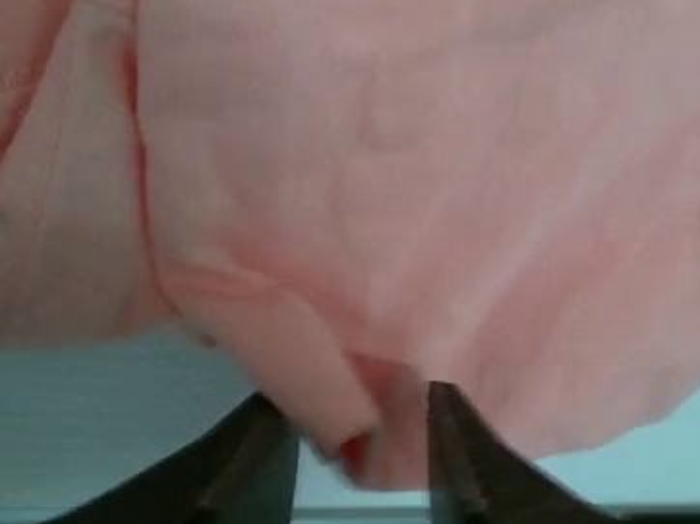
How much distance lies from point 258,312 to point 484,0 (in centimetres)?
7.1

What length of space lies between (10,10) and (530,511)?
0.347 feet

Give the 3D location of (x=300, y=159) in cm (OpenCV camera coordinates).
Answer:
(-0.9, -1.8, 13.7)

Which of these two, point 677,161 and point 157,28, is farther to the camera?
point 677,161

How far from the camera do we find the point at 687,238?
17.2cm

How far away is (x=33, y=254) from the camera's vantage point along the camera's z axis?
0.429 ft

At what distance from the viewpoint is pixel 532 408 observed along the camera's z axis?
17.1 cm

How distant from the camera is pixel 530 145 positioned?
15.5 centimetres

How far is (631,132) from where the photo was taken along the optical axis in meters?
0.16

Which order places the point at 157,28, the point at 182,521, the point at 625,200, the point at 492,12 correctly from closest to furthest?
the point at 182,521 < the point at 157,28 < the point at 492,12 < the point at 625,200

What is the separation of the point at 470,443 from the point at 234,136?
2.58 inches

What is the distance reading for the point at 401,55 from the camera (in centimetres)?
13.9

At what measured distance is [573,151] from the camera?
6.23 inches

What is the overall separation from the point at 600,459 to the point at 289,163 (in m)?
0.15

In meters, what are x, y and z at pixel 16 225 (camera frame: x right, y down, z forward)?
(-0.055, -0.006, 0.128)

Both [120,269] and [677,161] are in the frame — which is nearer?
[120,269]

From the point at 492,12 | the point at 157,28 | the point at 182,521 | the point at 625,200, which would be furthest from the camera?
the point at 625,200

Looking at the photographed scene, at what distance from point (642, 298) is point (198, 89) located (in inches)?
4.27

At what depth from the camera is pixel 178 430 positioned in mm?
176

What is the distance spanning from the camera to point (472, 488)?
3.45 inches

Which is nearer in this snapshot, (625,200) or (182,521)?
(182,521)

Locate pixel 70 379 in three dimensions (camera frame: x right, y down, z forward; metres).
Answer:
(-0.059, 0.025, 0.161)
